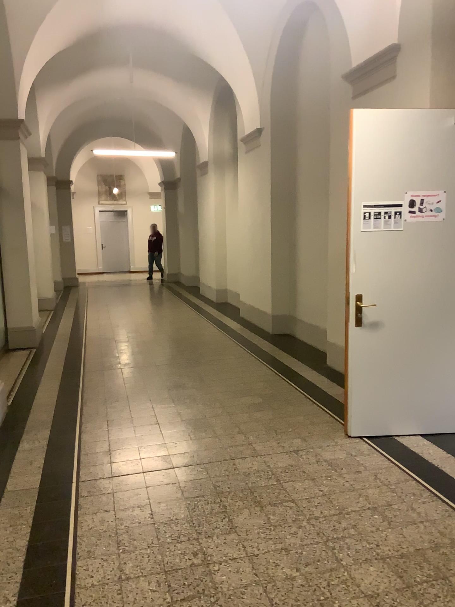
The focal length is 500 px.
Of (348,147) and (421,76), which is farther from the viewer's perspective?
(421,76)

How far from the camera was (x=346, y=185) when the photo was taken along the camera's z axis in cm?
358

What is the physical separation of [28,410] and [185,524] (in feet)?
7.52

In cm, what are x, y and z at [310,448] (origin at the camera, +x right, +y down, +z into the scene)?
(60, 107, 357)

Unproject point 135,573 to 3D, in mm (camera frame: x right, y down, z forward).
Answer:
(-419, 1270, 2311)

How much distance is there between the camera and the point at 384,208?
3551 millimetres

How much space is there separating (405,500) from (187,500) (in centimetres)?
125

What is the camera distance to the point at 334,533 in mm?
2574

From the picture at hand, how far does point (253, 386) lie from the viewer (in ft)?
16.4

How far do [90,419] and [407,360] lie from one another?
2.56m

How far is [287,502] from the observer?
9.41 feet

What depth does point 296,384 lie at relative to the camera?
4980 mm

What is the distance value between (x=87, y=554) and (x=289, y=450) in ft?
5.17

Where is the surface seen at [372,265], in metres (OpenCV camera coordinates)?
(1.04, -0.22, 3.61)

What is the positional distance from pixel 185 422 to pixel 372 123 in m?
2.67

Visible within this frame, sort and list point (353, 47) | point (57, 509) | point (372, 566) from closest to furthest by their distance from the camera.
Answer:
point (372, 566) → point (57, 509) → point (353, 47)

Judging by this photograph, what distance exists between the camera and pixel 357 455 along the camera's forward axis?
3441 millimetres

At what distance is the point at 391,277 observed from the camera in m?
3.62

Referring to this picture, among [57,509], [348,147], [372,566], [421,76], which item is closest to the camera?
[372,566]

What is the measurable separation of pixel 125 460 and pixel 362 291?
2033mm

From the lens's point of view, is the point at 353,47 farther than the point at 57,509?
Yes

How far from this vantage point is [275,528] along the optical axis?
2625 mm

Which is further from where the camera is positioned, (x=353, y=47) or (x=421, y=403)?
(x=353, y=47)
